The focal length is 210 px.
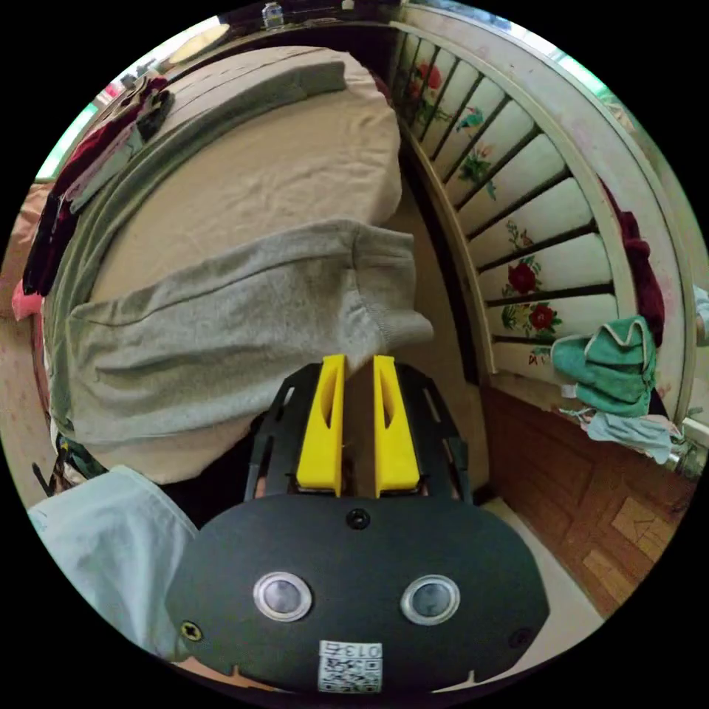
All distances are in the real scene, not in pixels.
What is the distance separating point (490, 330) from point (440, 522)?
94.3cm

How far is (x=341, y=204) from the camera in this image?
0.730 feet

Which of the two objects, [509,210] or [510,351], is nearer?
[509,210]

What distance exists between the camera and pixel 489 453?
4.184 feet

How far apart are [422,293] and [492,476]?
149.0 centimetres

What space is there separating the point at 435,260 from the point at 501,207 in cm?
61.2

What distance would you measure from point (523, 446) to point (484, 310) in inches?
29.87

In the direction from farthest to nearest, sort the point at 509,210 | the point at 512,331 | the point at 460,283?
the point at 460,283, the point at 512,331, the point at 509,210

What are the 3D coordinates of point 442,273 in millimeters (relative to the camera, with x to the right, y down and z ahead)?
(505, -504, 1087)

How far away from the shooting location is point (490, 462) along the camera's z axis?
128.3cm

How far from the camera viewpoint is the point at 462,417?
124.1 cm

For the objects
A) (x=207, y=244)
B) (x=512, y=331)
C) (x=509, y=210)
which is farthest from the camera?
(x=512, y=331)

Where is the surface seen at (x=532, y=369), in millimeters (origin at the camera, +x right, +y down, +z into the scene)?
(625, 34, 573)

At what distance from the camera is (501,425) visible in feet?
3.39

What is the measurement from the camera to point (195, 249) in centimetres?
21.5

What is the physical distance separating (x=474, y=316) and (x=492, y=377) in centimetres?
32.5

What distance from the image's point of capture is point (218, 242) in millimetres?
217

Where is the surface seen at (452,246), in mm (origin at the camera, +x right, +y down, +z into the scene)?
(477, -564, 873)

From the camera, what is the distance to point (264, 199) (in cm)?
21.4

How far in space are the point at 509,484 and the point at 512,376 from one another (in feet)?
2.89

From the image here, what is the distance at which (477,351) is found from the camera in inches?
39.12

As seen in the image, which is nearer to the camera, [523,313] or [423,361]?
[523,313]

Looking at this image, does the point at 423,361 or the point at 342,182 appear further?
the point at 423,361
